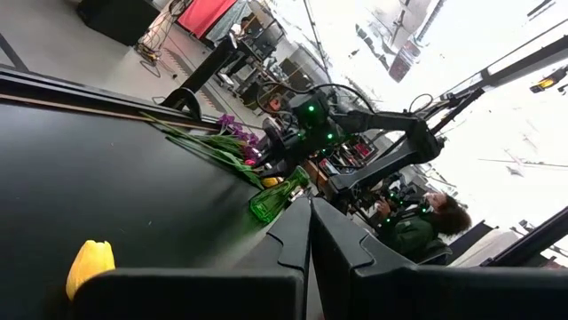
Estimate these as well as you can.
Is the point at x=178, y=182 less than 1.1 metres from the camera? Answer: Yes.
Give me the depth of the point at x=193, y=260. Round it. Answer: 0.4 metres.
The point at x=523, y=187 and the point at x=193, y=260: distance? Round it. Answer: 5.0 metres.
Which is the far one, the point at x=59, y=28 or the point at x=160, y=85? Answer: The point at x=160, y=85.
